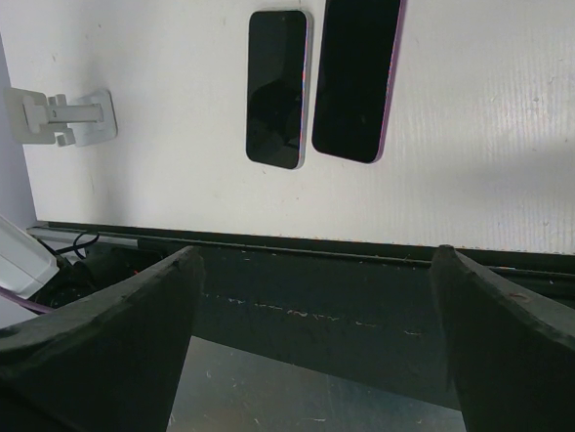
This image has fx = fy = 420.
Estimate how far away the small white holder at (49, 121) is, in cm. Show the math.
Actual span ≈ 6.7 cm
Edge pixels: (59, 146), (60, 94)
Span in the image = sqrt((60 - 59)^2 + (146 - 94)^2) = 52 px
Depth = focal length * actual span / span in the image = 420 * 6.7 / 52 = 54.1 cm
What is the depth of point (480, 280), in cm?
10.6
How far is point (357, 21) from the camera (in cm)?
34.9
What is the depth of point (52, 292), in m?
0.518
